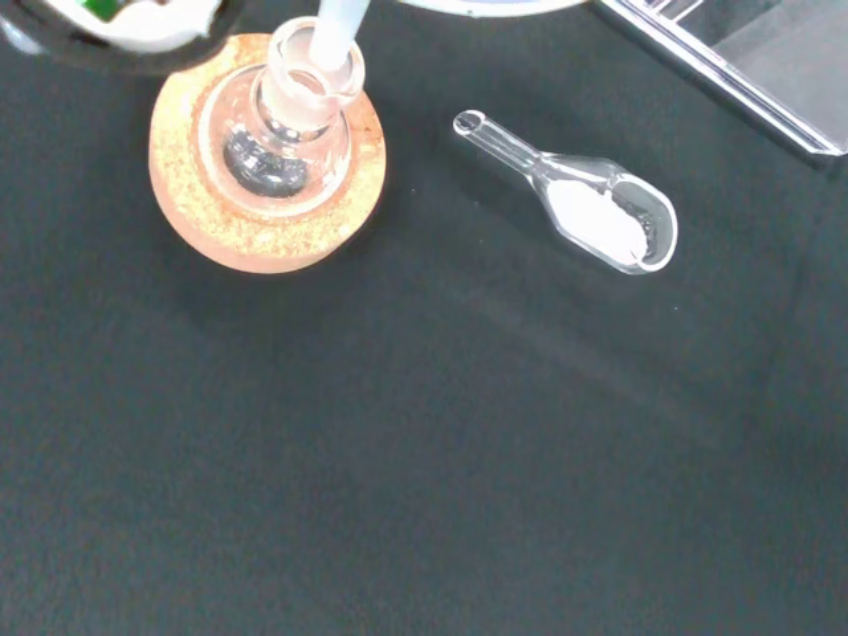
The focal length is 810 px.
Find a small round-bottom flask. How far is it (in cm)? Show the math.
Location: (269, 151)
Edge pixels: (236, 37), (296, 268)
Span in pixels = sqrt((296 - 236)^2 + (268 - 37)^2) = 239 px
Actual span: about 8.0 cm
Depth = focal length * actual span / span in pixels = 810 * 8.0 / 239 = 27.1 cm
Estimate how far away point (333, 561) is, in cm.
29.2
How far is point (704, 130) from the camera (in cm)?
37.4
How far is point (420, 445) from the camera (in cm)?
30.9
